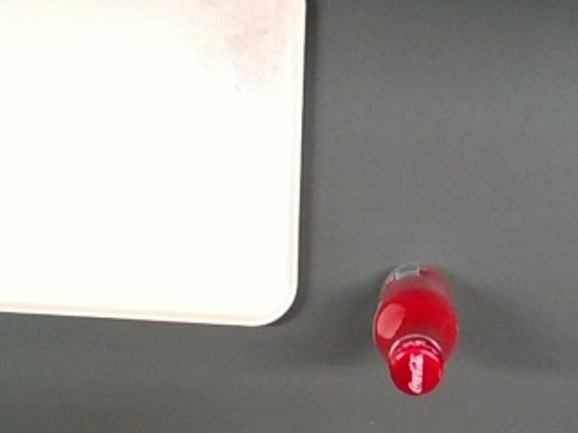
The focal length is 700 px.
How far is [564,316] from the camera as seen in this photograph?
19.91 inches

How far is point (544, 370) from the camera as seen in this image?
1.679ft

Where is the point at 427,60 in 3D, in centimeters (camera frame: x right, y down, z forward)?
(10.1, -11.3, 50.6)

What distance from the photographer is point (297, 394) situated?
543 mm

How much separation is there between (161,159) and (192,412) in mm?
198

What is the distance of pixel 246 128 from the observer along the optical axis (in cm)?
52.9

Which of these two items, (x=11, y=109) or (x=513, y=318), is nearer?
(x=513, y=318)

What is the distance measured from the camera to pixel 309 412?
0.543 metres

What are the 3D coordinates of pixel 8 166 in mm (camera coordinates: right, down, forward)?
(-207, -36, 559)

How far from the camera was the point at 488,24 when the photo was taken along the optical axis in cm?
49.7

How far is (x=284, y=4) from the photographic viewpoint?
1.695 ft

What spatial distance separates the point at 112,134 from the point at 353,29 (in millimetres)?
193

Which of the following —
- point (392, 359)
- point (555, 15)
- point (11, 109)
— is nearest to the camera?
point (392, 359)

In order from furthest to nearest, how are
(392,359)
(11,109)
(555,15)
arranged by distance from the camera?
(11,109) → (555,15) → (392,359)

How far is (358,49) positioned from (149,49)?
15.2cm

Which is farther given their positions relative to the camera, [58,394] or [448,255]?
[58,394]

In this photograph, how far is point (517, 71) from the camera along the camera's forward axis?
1.629 feet

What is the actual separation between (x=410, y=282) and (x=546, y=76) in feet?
0.607

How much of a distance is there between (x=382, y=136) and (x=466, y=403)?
217mm

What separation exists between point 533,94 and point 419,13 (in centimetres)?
10.1

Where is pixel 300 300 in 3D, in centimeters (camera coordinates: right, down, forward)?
(1.0, 6.5, 53.5)

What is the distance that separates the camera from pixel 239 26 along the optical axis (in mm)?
523

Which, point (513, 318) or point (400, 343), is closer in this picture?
point (400, 343)
